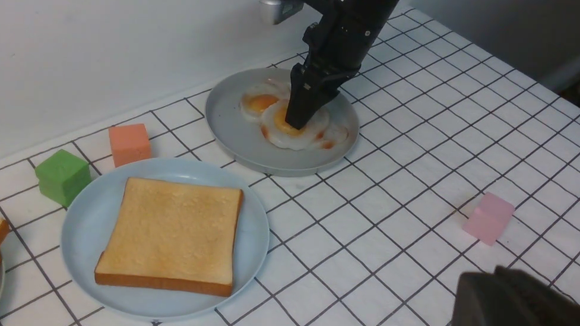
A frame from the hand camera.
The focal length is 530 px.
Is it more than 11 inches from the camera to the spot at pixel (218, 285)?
yes
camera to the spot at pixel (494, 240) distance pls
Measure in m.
0.565 metres
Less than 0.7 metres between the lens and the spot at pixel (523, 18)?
no
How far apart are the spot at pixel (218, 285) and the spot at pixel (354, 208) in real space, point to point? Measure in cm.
18.8 centimetres
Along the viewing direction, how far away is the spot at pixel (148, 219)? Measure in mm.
501 millimetres
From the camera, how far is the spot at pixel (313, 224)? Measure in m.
0.559 metres
